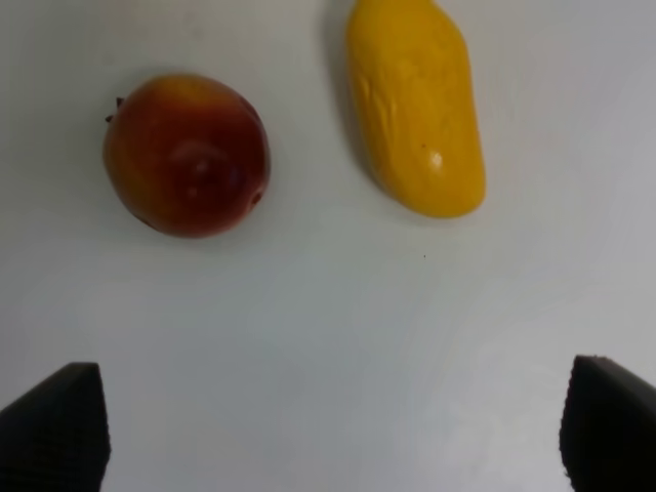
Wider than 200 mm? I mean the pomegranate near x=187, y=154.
no
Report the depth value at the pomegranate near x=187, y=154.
The depth is 0.278 m.
